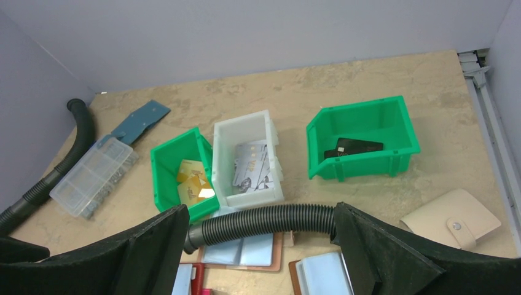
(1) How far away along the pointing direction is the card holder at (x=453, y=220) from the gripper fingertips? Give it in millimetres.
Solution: 126 mm more.
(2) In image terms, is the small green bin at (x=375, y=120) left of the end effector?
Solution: nope
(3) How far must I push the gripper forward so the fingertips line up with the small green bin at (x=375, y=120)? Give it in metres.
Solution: 0.33 m from the fingertips.
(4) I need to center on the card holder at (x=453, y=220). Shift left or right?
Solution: Confirmed: right.
